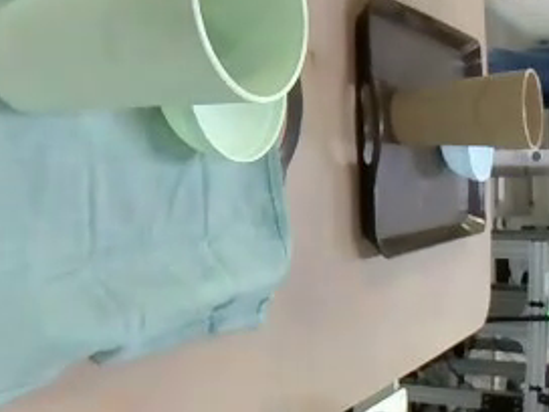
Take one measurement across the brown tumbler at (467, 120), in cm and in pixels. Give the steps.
Real span: about 7.0 cm
Edge pixels: (467, 79), (467, 144)
Apparent span = 144 - 79 = 65 px
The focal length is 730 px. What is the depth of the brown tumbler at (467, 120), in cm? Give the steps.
Distance = focal length * real span / apparent span = 730 * 7.0 / 65 = 78.6 cm
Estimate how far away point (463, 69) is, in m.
1.025
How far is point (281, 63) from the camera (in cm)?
34.1
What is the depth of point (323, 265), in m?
0.705
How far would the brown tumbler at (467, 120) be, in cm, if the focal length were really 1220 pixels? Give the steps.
Distance = focal length * real span / apparent span = 1220 * 7.0 / 65 = 131.4 cm
